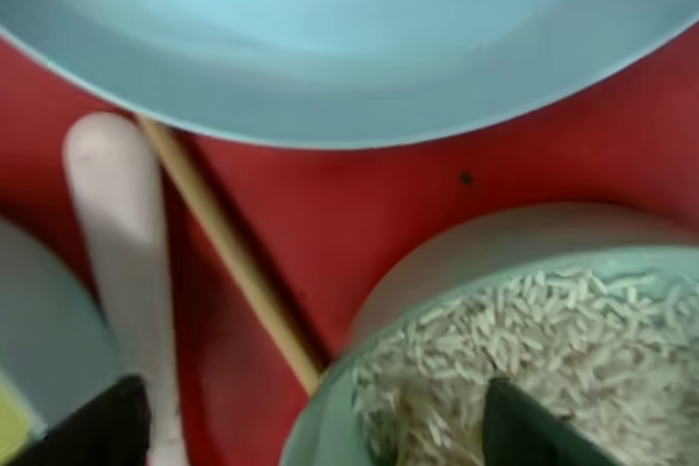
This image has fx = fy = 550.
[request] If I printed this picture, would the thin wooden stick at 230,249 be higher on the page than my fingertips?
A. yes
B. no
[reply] A
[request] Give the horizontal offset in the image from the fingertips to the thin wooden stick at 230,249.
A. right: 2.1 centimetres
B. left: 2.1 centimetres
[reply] B
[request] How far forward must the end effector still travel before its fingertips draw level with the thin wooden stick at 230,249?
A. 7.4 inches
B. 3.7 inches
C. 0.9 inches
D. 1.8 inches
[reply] D
